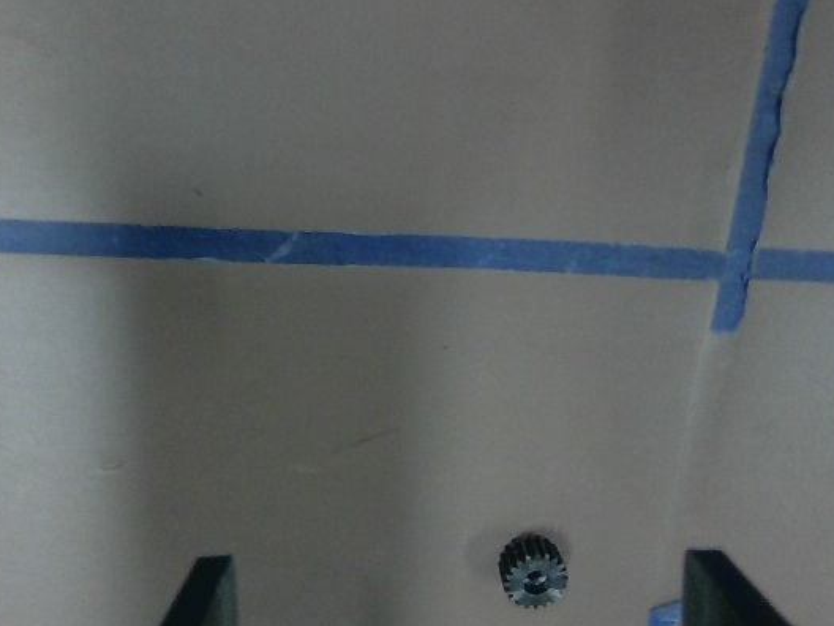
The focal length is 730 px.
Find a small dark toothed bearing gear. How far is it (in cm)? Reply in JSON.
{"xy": [531, 566], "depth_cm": 24.1}
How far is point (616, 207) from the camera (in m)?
0.22
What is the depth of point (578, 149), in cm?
21.2
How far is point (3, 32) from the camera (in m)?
0.20
